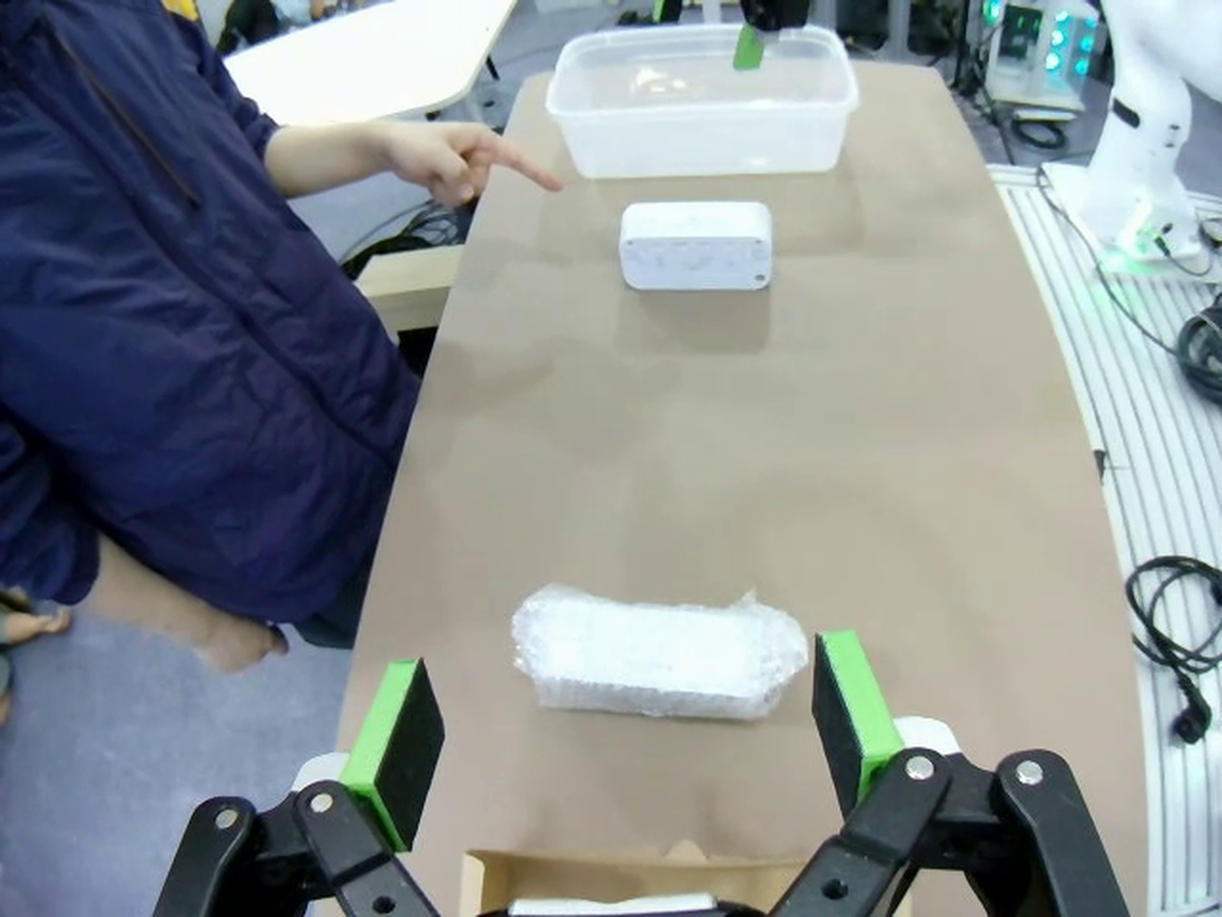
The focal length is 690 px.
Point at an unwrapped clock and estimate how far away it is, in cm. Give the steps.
Pixel: (697, 247)
Edges: (619, 245), (772, 245)
Apparent size = 772 − 619 = 153 px
Physical size ≈ 13.4 cm
Depth = focal length × physical size ÷ apparent size = 690 × 13.4 ÷ 153 = 60.4 cm
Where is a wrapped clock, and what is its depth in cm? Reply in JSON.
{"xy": [659, 656], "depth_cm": 39.2}
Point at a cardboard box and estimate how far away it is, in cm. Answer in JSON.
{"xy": [489, 883], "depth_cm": 34.5}
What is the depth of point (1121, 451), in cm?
62.4
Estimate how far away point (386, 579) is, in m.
0.529
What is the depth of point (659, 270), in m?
0.615
